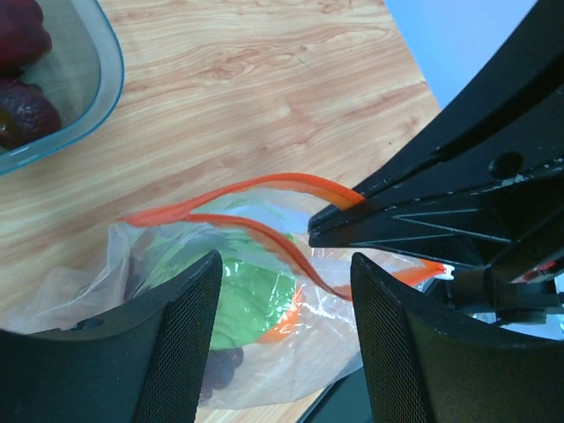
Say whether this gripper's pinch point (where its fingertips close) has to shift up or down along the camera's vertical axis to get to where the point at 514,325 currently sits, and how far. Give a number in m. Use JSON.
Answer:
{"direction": "down", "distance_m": 0.119}

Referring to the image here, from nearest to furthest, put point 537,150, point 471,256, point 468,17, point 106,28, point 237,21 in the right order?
point 537,150 → point 471,256 → point 106,28 → point 237,21 → point 468,17

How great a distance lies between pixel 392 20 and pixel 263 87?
368 millimetres

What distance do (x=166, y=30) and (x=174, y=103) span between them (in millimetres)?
88

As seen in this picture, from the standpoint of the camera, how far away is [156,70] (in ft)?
1.156

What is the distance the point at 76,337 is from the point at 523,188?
0.141 metres

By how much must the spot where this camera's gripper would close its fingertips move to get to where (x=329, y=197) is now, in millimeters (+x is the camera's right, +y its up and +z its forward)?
(18, 27, -7)

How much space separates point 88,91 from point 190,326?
10.66 inches

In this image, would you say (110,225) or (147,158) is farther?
(147,158)

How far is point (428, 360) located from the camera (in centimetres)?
6.6

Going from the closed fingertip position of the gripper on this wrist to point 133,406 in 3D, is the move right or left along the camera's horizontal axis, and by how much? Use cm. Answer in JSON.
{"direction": "left", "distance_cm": 2.9}

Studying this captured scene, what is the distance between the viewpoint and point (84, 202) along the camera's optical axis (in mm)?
287

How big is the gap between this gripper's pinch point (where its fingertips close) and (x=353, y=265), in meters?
0.030

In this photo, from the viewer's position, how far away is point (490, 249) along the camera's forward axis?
0.476ft

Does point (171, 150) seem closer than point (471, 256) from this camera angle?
No

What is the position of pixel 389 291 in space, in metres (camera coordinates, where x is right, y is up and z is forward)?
(0.029, -0.022, 0.098)

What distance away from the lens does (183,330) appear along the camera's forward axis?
0.093 meters

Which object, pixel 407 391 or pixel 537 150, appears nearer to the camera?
pixel 407 391

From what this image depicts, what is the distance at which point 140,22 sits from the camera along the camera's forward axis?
356 mm

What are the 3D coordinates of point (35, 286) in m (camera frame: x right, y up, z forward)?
(-0.190, -0.055, 0.256)

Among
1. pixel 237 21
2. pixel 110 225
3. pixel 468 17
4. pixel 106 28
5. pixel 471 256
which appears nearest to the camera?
pixel 471 256

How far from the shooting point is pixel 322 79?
0.485 m

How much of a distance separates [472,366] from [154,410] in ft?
0.214

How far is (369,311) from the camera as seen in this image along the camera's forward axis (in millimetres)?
112

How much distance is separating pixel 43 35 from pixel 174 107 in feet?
0.394

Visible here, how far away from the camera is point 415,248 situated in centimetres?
15.5

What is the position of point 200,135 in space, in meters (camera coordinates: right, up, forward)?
(-0.092, 0.083, 0.361)
